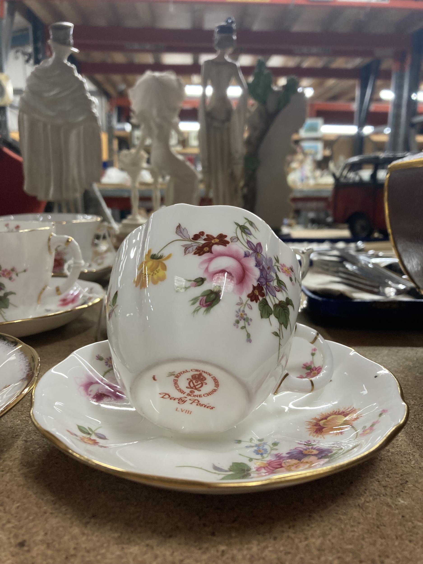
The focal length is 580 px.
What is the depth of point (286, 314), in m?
0.213
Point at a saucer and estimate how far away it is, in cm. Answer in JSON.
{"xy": [234, 451], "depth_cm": 20.2}
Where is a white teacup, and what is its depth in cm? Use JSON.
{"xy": [205, 317], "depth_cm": 20.0}
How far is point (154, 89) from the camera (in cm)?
68.1
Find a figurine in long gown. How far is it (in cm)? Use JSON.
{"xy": [222, 122], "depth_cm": 73.0}
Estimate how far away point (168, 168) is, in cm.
74.9
